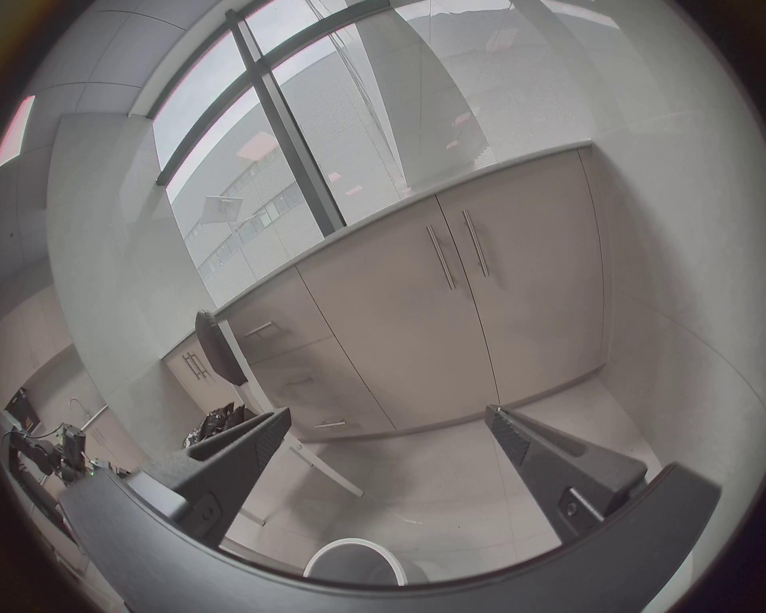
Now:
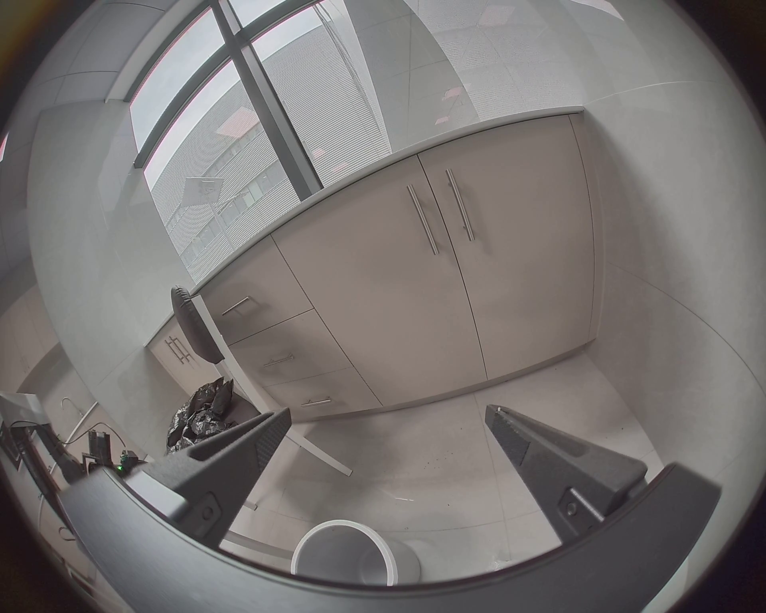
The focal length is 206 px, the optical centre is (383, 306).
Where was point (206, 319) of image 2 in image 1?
[232, 344]
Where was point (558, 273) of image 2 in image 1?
[568, 303]
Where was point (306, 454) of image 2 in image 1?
[318, 473]
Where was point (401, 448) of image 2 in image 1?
[414, 471]
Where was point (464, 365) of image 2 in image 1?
[478, 392]
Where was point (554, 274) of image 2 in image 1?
[565, 304]
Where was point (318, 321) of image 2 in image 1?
[338, 348]
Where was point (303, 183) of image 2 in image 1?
[322, 211]
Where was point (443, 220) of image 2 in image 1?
[459, 256]
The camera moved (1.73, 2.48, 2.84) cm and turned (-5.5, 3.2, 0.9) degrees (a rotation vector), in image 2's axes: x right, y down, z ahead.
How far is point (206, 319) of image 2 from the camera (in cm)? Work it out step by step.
In image 1: (232, 344)
Lens distortion: too large to triangulate
Depth by eye ≈ 36.5 cm
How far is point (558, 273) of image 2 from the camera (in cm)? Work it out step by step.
In image 1: (568, 303)
Lens distortion: too large to triangulate
Depth by eye ≈ 41.4 cm
